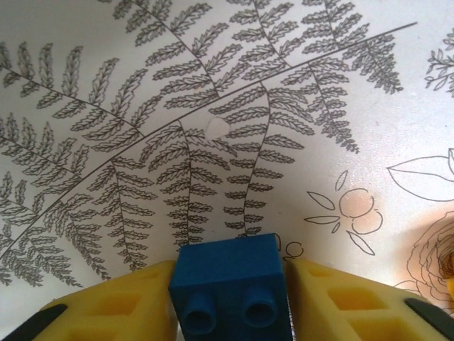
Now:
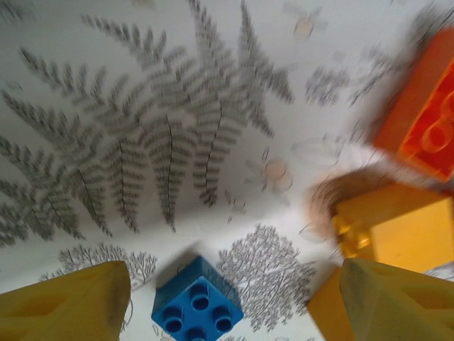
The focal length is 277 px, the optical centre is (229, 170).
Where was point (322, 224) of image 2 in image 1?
[425, 285]
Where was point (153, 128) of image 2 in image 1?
[161, 141]
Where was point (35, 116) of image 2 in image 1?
out of view
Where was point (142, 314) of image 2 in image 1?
out of view
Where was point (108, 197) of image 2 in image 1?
[105, 238]
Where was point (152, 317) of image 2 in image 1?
out of view
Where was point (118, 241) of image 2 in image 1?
hidden
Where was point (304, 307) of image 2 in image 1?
out of view
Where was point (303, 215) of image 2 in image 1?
[395, 269]
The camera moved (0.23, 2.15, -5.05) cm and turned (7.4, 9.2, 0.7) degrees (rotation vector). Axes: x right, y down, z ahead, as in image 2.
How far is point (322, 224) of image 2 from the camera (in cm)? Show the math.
In image 1: (425, 285)
Lens distortion: small
With the camera's turn undone = (425, 285) rotated by (-7.4, -9.2, -0.7) degrees = (375, 314)
Shift in y = 314 − 224 = 90 px
Pixels from centre = 314 − 170 = 144 px
Depth = (focal length × move down − pixels from centre × move ahead) ÷ shift = (277 × 2.15 − 144 × (-5.05)) ÷ 90 = (595.55 − (-727.2)) ÷ 90 = 1322.75 ÷ 90 = 14.7 cm
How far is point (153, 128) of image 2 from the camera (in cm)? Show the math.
In image 1: (161, 141)
Lens distortion: small
With the camera's turn undone = (161, 141) rotated by (-7.4, -9.2, -0.7) degrees = (112, 178)
Shift in y = 178 − 128 = 50 px
Pixels from centre = 178 − 170 = 8 px
Depth = (focal length × move down − pixels from centre × move ahead) ÷ shift = (277 × 2.15 − 8 × (-5.05)) ÷ 50 = (595.55 − (-40.4)) ÷ 50 = 635.95 ÷ 50 = 12.7 cm
